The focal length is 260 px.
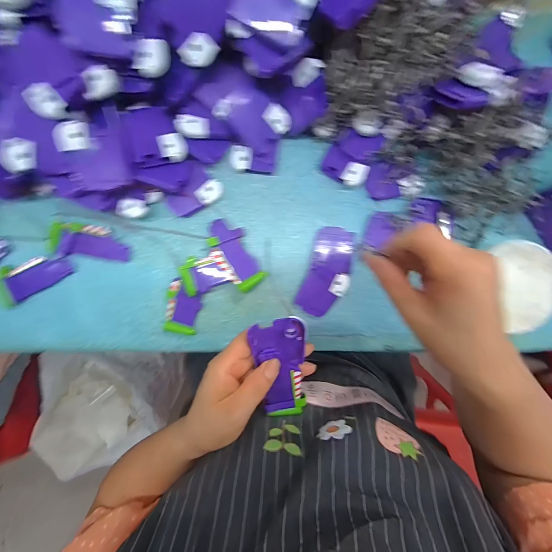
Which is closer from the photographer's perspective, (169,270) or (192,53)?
(192,53)

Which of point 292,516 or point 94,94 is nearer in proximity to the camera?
point 292,516

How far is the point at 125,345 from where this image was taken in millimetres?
330

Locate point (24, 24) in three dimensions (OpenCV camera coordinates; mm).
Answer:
(-219, -219, 227)

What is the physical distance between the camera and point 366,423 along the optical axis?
261 millimetres

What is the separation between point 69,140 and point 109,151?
0.103ft

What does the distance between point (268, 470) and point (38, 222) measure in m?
0.372

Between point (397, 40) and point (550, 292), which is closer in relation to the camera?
point (397, 40)

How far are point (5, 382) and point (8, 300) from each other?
407 millimetres

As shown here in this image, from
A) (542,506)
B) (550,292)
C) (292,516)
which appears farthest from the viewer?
(550,292)

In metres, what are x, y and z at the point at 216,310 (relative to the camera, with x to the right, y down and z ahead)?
(-0.075, 0.043, 0.326)

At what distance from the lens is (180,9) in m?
0.226

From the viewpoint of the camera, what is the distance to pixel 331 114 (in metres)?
0.274

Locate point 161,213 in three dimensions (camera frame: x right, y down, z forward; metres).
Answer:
(-0.137, -0.075, 0.314)

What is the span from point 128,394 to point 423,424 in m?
0.755

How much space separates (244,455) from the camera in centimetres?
24.4

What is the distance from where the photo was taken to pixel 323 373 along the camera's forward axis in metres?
0.331

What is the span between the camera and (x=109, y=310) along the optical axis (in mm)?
322

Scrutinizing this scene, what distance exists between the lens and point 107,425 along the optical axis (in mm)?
684

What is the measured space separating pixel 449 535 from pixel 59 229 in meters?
0.461

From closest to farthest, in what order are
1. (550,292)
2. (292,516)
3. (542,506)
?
(292,516)
(542,506)
(550,292)

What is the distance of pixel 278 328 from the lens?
23.5cm

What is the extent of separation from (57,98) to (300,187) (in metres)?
0.249
